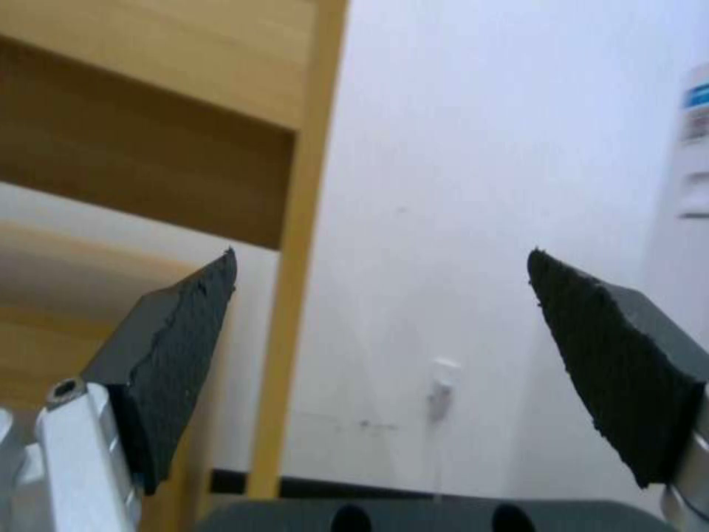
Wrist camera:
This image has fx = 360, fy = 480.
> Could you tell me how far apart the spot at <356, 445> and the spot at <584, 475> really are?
Roughly 0.801 m
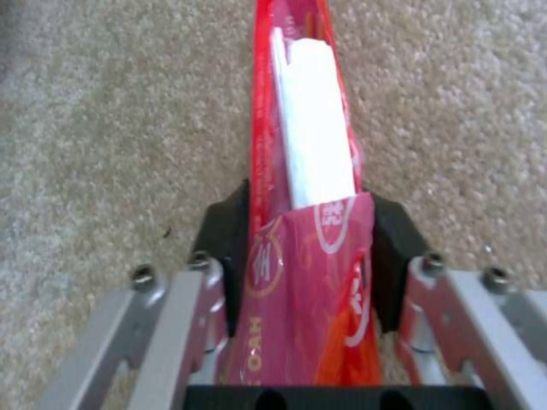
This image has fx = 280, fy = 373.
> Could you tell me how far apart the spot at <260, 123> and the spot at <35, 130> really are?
Roughly 0.156 m
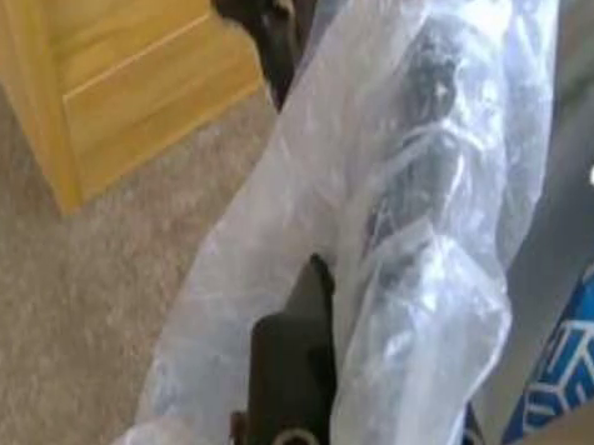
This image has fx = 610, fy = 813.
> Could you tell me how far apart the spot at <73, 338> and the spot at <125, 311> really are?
Roughly 0.035 m
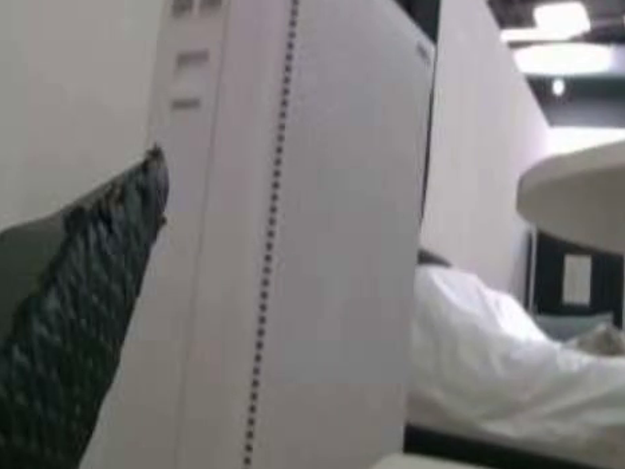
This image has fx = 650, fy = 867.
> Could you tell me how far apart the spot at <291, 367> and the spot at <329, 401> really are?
Roughly 0.127 m
